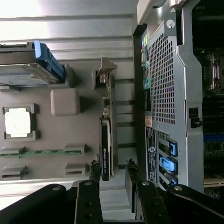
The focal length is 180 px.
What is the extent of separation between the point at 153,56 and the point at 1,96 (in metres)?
0.267

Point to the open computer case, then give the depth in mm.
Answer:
(175, 93), 198 mm

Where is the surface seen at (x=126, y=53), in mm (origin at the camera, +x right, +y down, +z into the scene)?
(26, -108, 341)

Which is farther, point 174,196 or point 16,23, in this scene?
point 16,23

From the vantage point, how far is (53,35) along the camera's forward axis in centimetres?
33.0

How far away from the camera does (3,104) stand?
0.319m

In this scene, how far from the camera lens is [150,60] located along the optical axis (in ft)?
0.931

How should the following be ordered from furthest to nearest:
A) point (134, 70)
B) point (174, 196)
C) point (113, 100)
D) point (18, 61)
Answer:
1. point (134, 70)
2. point (113, 100)
3. point (18, 61)
4. point (174, 196)

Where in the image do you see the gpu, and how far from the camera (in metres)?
[105,140], 0.259 metres

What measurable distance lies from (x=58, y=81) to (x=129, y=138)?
6.45 inches

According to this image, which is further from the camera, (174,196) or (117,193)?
(117,193)

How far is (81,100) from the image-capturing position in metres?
0.332

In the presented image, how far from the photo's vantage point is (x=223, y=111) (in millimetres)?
335

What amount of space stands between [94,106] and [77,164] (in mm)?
110

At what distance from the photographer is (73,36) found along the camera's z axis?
33.2 centimetres

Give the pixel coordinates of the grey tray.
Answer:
(64, 135)

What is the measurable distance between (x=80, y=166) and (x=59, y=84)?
0.147 m

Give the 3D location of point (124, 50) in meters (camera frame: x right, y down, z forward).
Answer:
(0.023, -0.114, 0.340)

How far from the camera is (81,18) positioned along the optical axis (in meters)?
0.333

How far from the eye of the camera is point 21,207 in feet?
0.259
